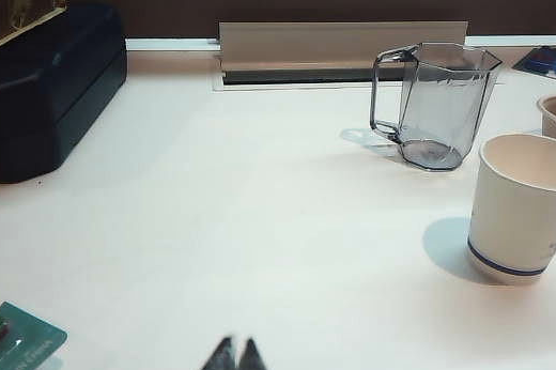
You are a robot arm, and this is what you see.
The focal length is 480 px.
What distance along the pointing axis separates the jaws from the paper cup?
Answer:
Moving straight along its axis, the tool tip reaches the level of the paper cup after 18.1cm.
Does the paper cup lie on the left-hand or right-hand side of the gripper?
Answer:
Relative to my fingers, the paper cup is on my right.
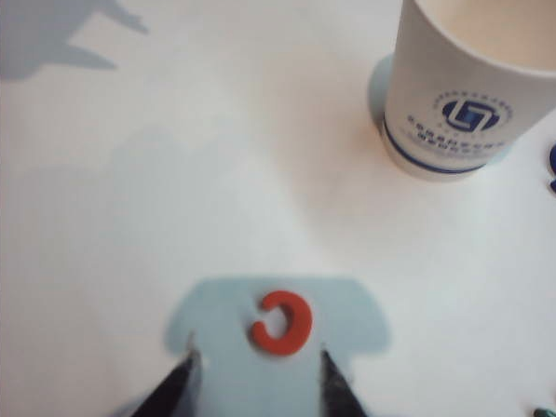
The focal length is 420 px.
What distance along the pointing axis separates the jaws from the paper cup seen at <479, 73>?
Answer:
Moving straight along its axis, the tool tip reaches the level of the paper cup seen at <479, 73> after 6.2cm.
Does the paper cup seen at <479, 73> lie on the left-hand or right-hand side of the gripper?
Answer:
Relative to my fingers, the paper cup seen at <479, 73> is on my right.
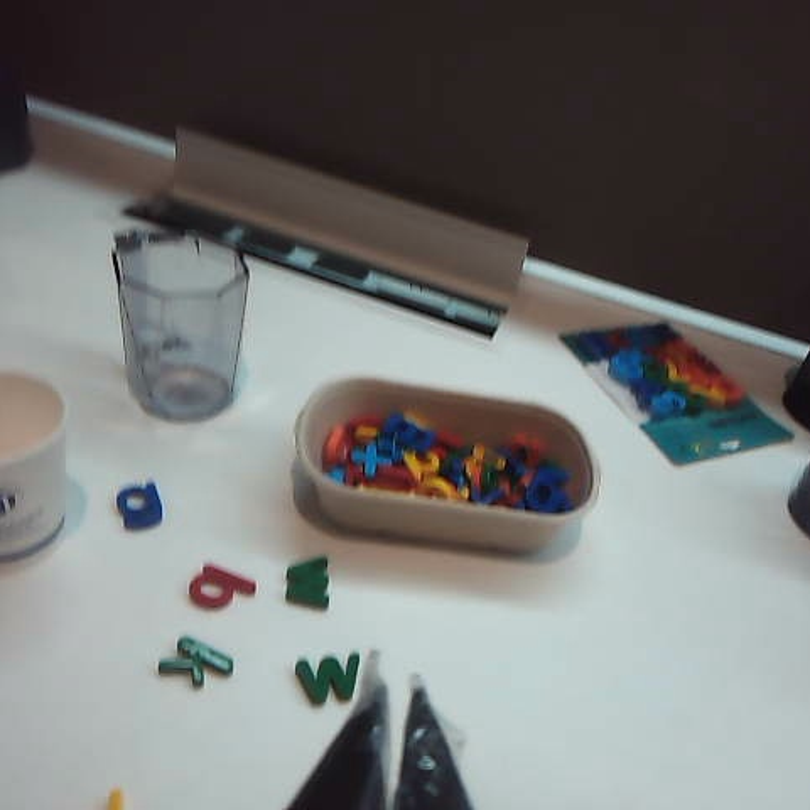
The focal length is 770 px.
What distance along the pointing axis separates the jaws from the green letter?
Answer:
Moving straight along its axis, the tool tip reaches the level of the green letter after 19.5cm.
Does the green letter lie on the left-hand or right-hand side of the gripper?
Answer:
Relative to my fingers, the green letter is on my left.
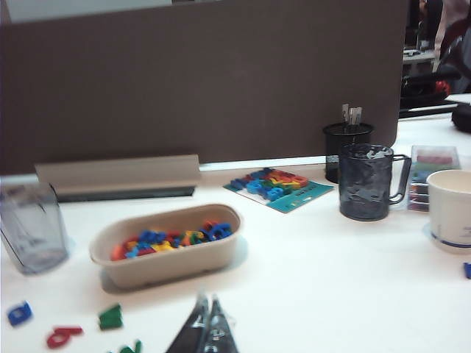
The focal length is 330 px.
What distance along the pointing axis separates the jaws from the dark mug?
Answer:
Moving straight along its axis, the tool tip reaches the level of the dark mug after 34.3cm.
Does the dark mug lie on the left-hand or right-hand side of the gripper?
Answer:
Relative to my fingers, the dark mug is on my right.
